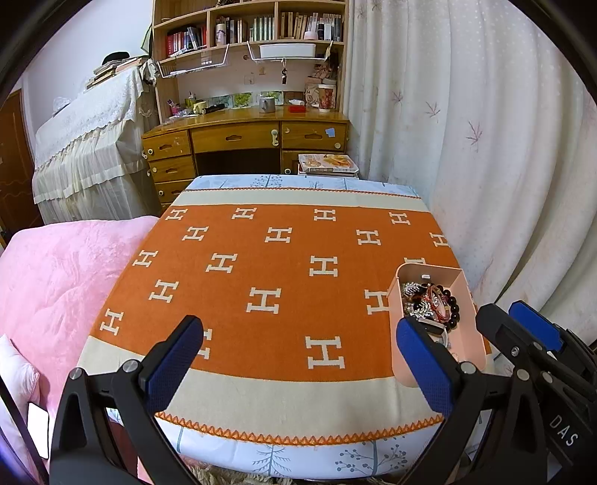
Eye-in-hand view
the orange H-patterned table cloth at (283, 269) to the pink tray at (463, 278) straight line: 30 cm
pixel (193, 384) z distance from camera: 23 cm
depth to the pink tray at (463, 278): 30 cm
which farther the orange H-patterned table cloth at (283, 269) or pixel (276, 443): the orange H-patterned table cloth at (283, 269)
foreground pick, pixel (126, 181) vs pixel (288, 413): pixel (288, 413)
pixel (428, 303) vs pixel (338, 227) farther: pixel (338, 227)
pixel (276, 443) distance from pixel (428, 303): 27 cm
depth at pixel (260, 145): 109 cm
